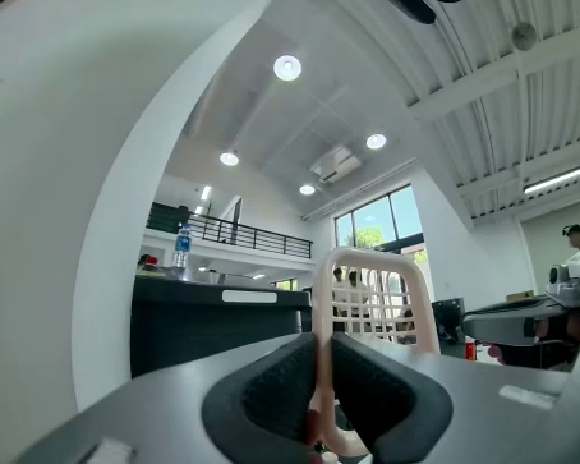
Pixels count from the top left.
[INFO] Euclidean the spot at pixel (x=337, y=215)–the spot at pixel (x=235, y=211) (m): 3.53
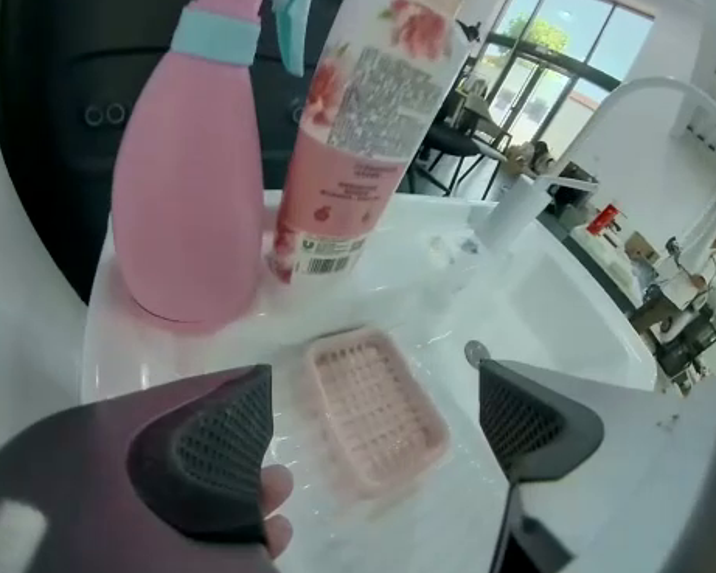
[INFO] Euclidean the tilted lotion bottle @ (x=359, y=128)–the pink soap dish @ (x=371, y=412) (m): 0.19
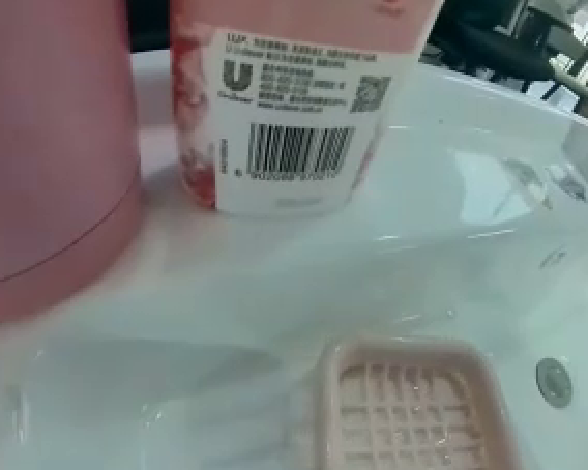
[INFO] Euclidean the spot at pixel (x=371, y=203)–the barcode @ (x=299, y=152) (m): 0.05
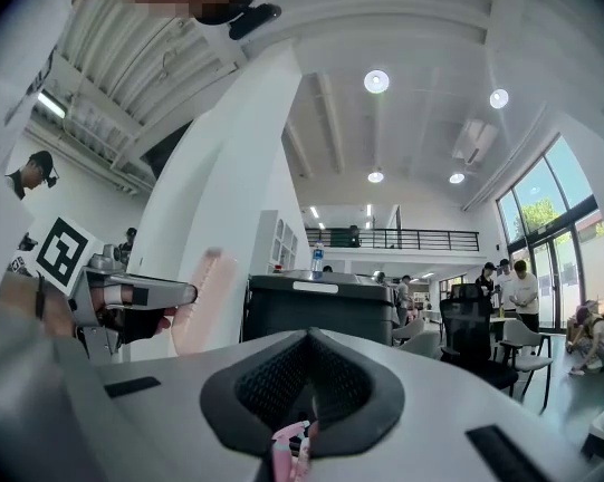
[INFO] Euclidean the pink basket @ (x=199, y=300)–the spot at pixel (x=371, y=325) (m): 0.45
